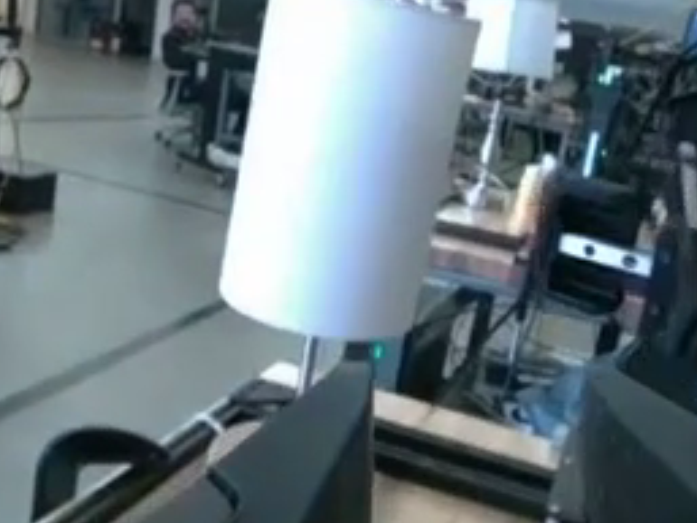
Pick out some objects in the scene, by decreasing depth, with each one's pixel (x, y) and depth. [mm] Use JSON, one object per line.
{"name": "black office chair", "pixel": [174, 104], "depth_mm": 5693}
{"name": "black desk", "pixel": [221, 60], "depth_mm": 5438}

